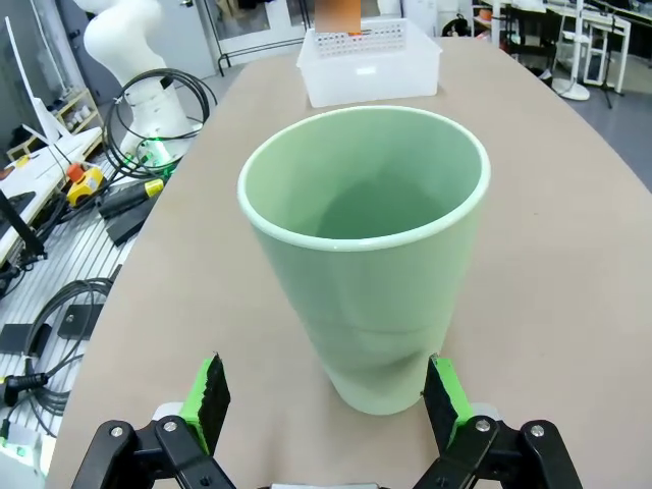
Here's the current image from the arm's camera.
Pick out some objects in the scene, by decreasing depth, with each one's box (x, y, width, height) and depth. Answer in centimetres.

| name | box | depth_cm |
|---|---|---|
| white desk | [0, 128, 101, 136] | 84.7 |
| white plastic basket | [297, 18, 144, 89] | 45.2 |
| light green cup | [237, 106, 253, 309] | 18.4 |

